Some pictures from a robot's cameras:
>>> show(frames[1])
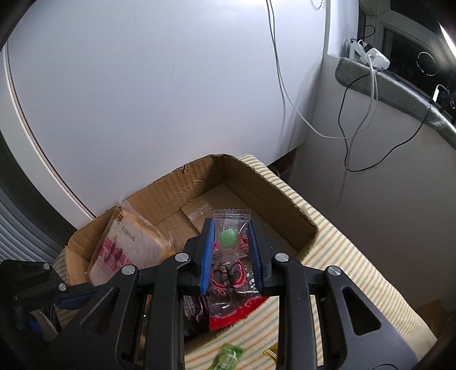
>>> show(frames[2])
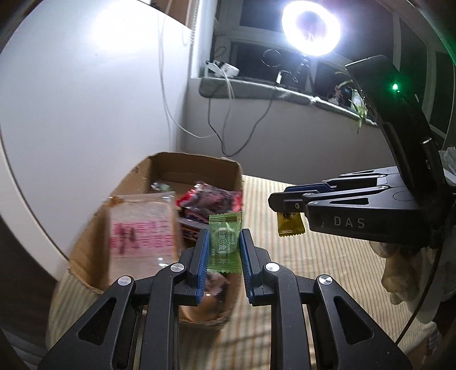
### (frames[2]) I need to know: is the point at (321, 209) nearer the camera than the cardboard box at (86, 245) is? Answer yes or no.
Yes.

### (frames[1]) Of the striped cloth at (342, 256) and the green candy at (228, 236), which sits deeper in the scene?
The striped cloth is further.

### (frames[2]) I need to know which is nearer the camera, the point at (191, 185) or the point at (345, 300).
Should be the point at (345, 300).

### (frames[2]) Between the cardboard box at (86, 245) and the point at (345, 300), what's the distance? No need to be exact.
Just about 23 cm.

